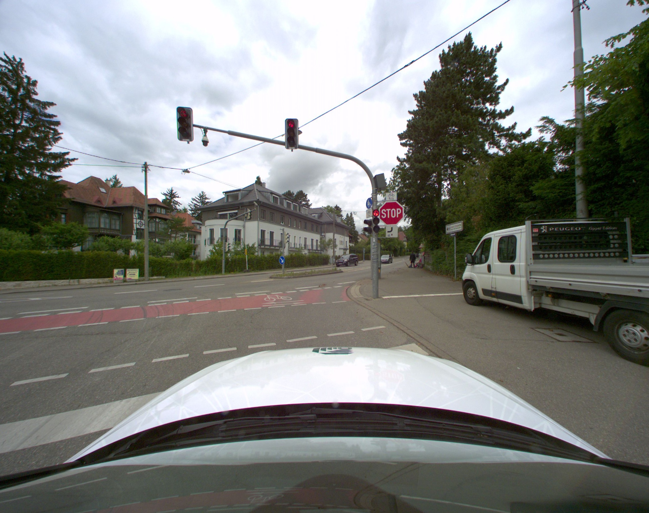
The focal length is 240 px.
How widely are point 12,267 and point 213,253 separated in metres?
15.8

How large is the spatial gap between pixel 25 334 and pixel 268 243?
33.2 meters

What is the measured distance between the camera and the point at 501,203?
376 inches

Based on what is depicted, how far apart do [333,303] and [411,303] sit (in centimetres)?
243

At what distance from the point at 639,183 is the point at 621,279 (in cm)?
459

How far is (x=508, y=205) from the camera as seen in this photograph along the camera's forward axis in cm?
951

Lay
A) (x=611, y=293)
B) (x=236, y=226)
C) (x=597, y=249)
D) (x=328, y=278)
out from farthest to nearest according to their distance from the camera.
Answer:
(x=236, y=226) → (x=328, y=278) → (x=597, y=249) → (x=611, y=293)

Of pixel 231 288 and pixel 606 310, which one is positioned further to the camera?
pixel 231 288

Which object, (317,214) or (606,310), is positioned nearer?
(606,310)

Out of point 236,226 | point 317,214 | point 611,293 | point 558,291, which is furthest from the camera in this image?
point 317,214

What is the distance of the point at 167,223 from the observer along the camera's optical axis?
40711mm

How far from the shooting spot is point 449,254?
1531 centimetres

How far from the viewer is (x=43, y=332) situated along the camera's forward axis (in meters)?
5.16

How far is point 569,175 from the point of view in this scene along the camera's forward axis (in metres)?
7.45

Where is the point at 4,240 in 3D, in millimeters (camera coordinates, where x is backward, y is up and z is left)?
(-21646, 1325, 28947)

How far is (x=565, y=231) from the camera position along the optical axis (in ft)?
16.7

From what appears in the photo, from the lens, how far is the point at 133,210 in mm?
42067

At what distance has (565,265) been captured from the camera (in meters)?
4.42

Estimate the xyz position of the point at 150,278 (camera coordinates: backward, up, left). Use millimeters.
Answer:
(-21620, -2093, 15871)

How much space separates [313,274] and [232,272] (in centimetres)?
1135

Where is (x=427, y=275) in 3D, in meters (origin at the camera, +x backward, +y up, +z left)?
(-16.10, -1.36, -6.50)

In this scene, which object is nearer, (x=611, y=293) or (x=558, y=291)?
(x=611, y=293)

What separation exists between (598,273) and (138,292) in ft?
50.7
